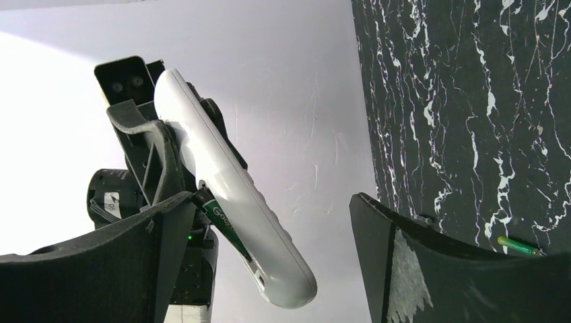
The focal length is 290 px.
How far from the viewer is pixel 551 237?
29.3 cm

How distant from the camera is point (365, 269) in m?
0.124

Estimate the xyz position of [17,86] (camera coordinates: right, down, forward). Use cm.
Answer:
(-62.4, -18.1, 67.1)

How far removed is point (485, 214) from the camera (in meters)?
0.378

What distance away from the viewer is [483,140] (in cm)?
36.5

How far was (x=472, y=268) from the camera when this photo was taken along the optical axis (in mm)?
55

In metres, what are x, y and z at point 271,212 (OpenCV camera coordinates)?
(-0.007, 0.022, 0.132)

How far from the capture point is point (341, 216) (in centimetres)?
74.4

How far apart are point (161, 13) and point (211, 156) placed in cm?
72.3

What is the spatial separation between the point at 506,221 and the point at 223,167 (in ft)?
1.197

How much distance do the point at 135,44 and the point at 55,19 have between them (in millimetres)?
188

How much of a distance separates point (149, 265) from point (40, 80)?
81.4 centimetres

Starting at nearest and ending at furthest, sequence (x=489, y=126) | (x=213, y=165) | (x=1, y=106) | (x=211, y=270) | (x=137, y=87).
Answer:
(x=213, y=165), (x=137, y=87), (x=211, y=270), (x=489, y=126), (x=1, y=106)

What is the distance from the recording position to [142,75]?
10.32 inches

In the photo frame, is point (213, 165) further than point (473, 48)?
No

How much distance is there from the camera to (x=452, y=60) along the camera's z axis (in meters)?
0.401

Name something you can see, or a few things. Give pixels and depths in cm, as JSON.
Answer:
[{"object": "remote", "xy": [222, 194], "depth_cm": 13.4}]

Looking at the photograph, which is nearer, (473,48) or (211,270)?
(211,270)
